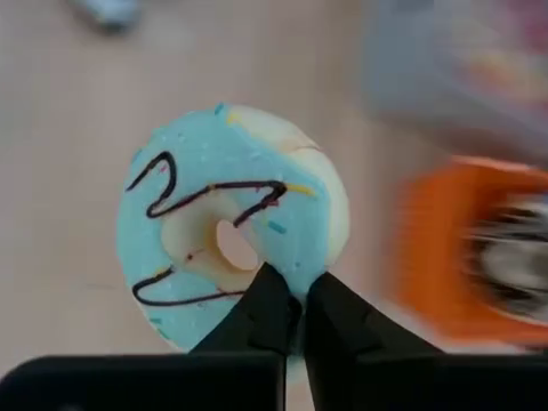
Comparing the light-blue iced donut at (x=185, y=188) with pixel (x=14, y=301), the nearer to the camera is the light-blue iced donut at (x=185, y=188).
